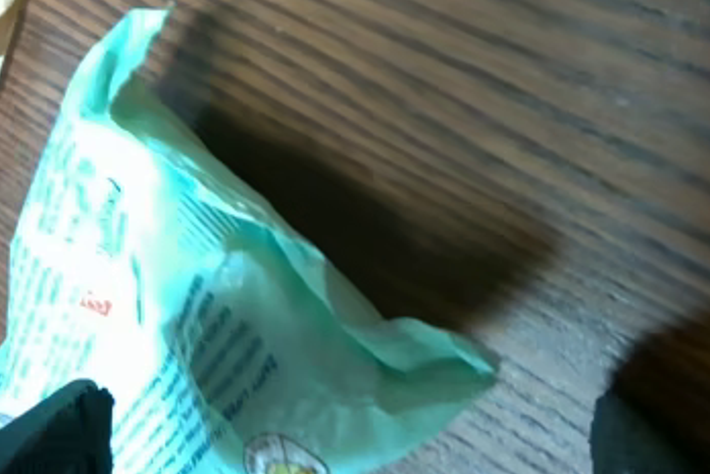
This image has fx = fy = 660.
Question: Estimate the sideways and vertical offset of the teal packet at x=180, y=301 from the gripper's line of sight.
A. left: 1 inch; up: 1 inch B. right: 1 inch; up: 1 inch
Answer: A. left: 1 inch; up: 1 inch

